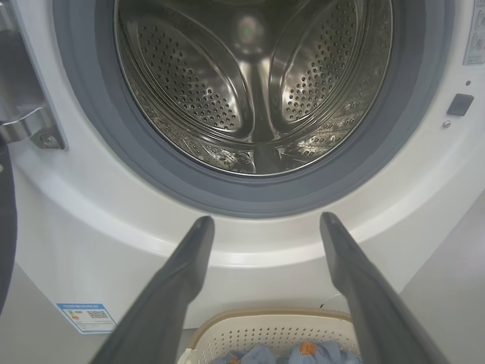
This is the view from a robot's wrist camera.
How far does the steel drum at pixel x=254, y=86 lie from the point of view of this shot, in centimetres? about 53.6 centimetres
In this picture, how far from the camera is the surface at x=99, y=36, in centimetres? about 19.7 centimetres
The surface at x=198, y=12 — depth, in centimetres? about 45.2 centimetres
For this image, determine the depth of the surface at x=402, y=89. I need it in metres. about 0.228 metres
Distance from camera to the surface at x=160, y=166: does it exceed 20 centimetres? yes
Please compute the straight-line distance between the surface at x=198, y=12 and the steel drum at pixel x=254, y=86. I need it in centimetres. about 17.0 centimetres
